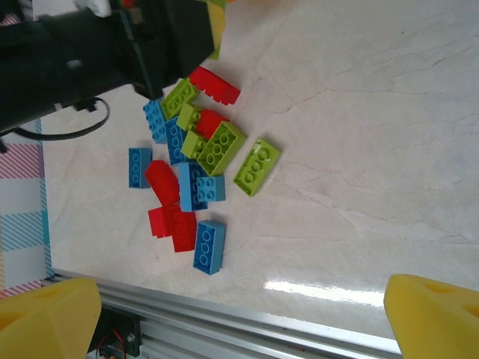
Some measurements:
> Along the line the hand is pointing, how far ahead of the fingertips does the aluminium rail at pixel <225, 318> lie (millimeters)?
about 206 millimetres
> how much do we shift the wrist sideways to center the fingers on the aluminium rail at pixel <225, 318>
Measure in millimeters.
17 millimetres to the left
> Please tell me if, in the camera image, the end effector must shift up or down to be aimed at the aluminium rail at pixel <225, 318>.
down
